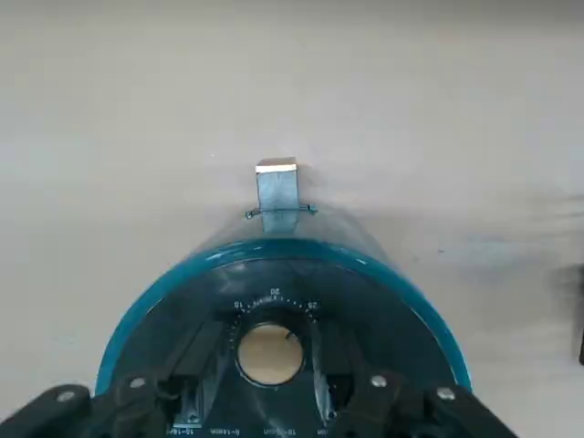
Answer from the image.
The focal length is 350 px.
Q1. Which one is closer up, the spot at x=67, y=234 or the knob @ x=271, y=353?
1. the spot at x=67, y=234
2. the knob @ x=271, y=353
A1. 2

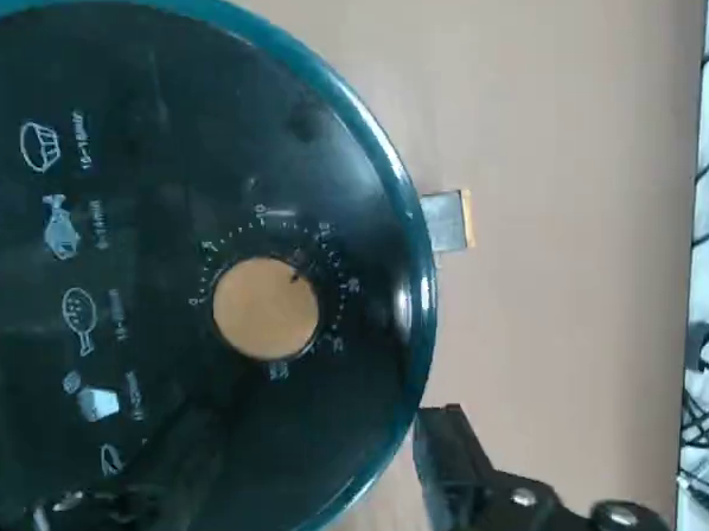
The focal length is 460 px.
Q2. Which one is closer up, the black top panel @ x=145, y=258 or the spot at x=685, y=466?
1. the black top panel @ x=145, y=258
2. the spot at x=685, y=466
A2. 1

